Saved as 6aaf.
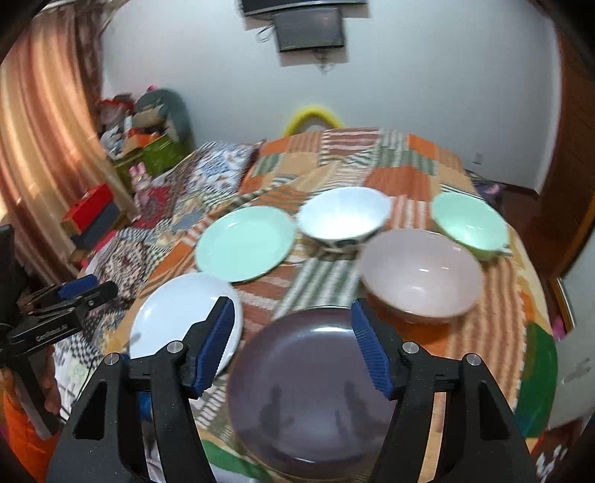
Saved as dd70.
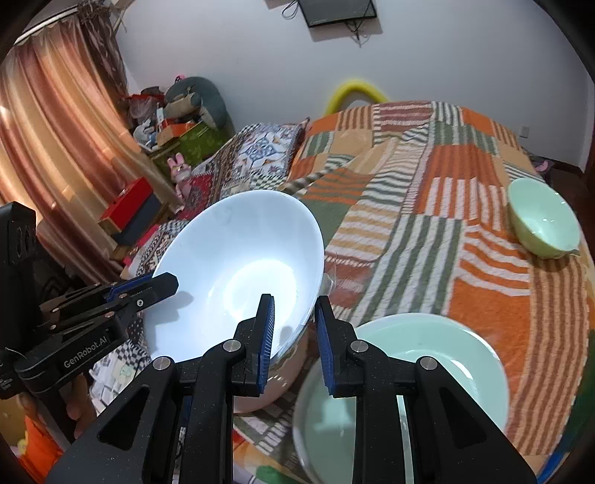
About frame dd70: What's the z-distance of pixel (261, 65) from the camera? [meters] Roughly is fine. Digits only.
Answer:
1.12
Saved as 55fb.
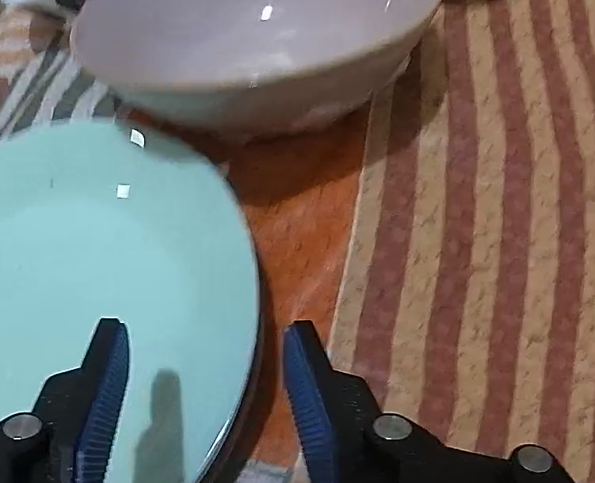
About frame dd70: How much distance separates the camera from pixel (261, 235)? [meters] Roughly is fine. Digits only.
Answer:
0.18
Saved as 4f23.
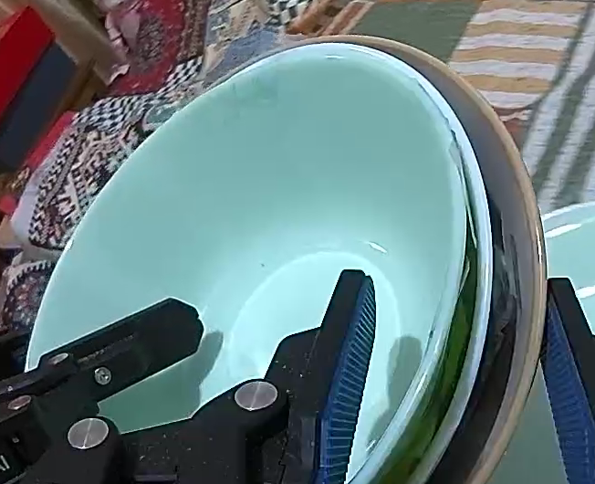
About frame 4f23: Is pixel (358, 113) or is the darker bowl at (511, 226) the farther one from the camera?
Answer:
pixel (358, 113)
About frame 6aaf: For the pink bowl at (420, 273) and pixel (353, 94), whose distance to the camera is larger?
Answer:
pixel (353, 94)
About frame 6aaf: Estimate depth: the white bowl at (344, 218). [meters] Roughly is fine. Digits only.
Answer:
0.39
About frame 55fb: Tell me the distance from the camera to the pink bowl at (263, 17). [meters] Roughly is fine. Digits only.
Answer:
0.23
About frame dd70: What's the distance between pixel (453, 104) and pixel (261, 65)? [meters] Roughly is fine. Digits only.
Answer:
1.23
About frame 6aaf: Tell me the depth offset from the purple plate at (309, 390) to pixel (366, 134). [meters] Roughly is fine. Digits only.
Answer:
0.49
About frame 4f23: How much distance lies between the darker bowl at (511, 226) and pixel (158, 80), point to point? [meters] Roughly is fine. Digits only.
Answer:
0.85
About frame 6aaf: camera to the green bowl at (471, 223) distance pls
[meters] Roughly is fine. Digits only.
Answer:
0.31
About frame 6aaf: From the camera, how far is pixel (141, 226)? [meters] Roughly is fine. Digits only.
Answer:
0.78
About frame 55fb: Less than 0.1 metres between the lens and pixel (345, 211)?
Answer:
No
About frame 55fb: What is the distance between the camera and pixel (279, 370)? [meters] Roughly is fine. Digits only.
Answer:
0.15
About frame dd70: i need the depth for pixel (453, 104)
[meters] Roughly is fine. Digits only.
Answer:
0.94
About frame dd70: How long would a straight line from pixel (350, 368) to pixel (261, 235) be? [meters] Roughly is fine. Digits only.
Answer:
0.13
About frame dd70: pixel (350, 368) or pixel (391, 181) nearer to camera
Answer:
pixel (350, 368)
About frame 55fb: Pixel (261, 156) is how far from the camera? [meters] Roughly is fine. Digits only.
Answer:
0.19
